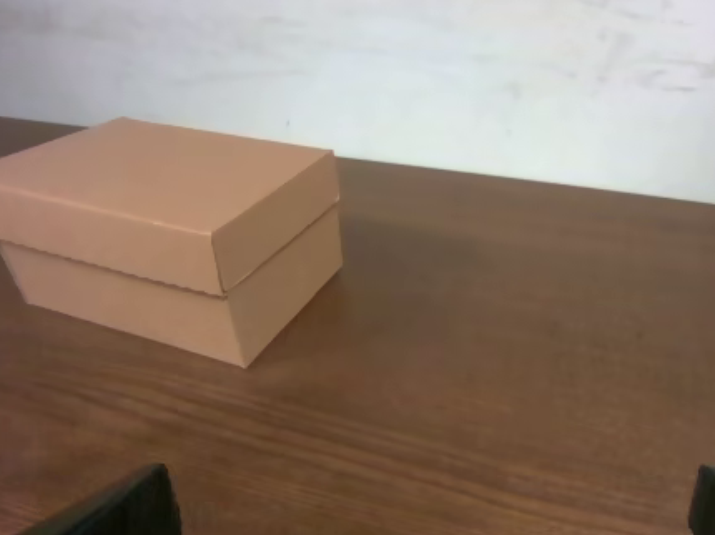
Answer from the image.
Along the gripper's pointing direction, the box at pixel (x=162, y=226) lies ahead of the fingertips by 21 cm.
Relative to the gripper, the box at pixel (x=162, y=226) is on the left.
